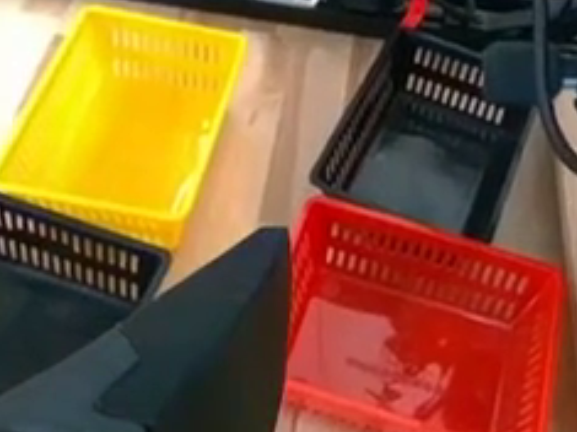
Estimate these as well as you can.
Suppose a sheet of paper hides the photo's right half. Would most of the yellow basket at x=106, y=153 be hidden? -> No
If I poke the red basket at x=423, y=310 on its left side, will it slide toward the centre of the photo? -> No
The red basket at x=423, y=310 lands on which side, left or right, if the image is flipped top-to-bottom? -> Right
